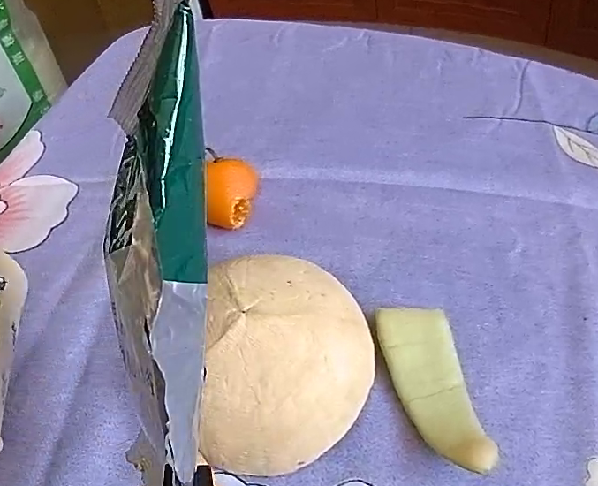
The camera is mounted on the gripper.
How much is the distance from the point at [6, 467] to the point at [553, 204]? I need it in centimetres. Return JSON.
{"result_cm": 31.5}
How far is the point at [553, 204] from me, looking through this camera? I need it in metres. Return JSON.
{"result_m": 0.286}
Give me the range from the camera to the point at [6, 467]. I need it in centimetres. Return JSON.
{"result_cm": 20.4}
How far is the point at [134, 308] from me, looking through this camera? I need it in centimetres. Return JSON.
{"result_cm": 10.4}
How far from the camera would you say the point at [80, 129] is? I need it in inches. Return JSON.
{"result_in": 14.4}
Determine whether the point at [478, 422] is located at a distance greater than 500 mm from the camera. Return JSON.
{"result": false}
